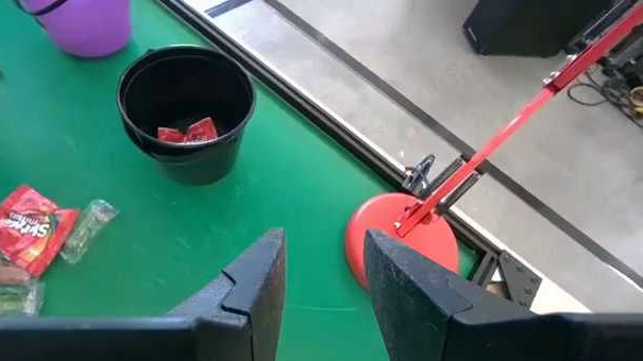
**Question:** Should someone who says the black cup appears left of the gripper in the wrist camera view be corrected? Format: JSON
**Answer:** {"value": "no"}

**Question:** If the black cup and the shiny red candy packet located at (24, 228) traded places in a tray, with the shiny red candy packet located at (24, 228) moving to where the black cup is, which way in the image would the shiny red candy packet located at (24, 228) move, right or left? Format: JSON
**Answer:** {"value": "right"}

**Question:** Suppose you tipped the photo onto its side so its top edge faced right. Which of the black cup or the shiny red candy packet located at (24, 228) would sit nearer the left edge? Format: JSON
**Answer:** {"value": "the shiny red candy packet"}

